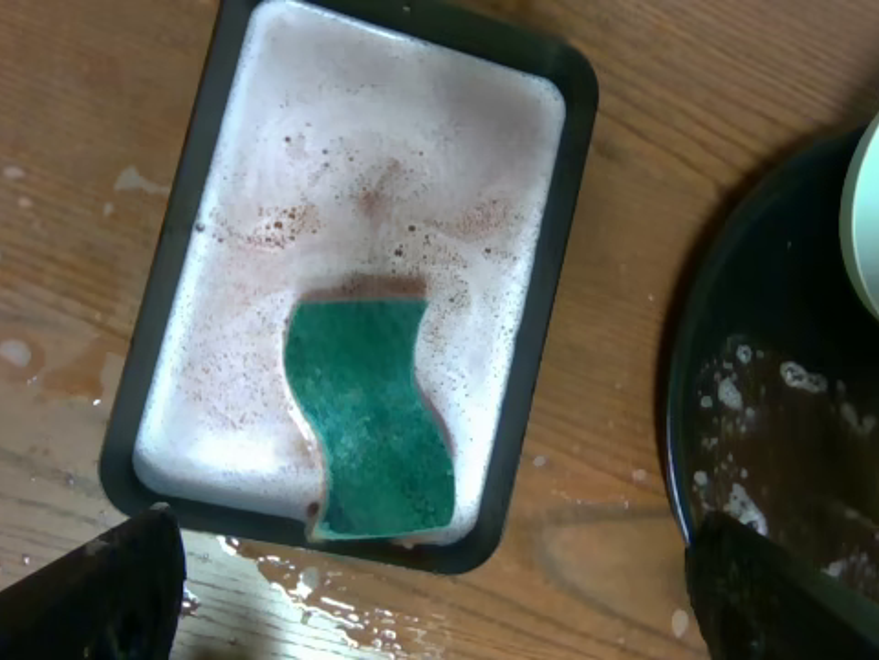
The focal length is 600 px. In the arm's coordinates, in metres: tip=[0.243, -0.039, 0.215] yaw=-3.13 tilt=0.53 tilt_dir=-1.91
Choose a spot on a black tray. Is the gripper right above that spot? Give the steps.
Black tray: at (771, 303)
Spot straight below the gripper: (354, 418)
Error right in the image ≈ 0.247 m
Error up in the image ≈ 0.062 m
Image right, in the arm's axes = (cos(yaw), sin(yaw)) = (cos(-3.13), sin(-3.13)) = (-1.000, -0.012)
Image up, in the arm's axes = (-sin(yaw), cos(yaw)) = (0.012, -1.000)
Move = error right · image right + error up · image up = 0.247 · (-1.000, -0.012) + 0.062 · (0.012, -1.000) = (-0.246, -0.065) m
New position = tip + move = (0.243, -0.039) + (-0.246, -0.065) = (-0.003, -0.104) m
Distance to move = √((-0.246)² + (-0.065)²) = 0.254 m
Lined up (within 0.02 m)? 0.254 ≥ 0.02, so no
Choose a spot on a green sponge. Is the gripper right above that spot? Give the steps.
Green sponge: at (352, 336)
Spot straight below the gripper: (354, 418)
Error right in the image ≈ -0.002 m
Error up in the image ≈ 0.039 m
Image right, in the arm's axes = (cos(yaw), sin(yaw)) = (cos(-3.13), sin(-3.13)) = (-1.000, -0.012)
Image up, in the arm's axes = (-sin(yaw), cos(yaw)) = (0.012, -1.000)
Move = error right · image right + error up · image up = -0.002 · (-1.000, -0.012) + 0.039 · (0.012, -1.000) = (0.002, -0.039) m
New position = tip + move = (0.243, -0.039) + (0.002, -0.039) = (0.245, -0.078) m
Distance to move = √(0.002² + (-0.039)²) = 0.039 m
Lined up (within 0.02 m)? 0.039 ≥ 0.02, so no
